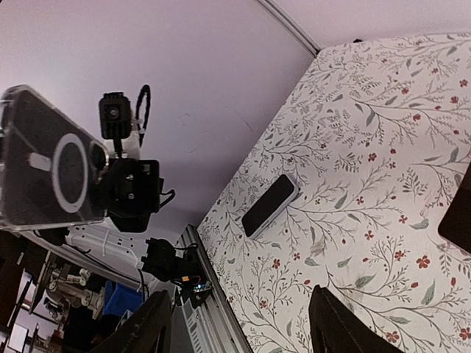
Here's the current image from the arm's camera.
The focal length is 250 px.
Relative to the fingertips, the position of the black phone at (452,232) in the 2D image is higher.
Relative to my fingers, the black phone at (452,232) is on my right.
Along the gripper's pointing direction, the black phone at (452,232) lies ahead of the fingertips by 100 millimeters.
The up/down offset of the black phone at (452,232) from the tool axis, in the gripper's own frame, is 62 millimeters down.
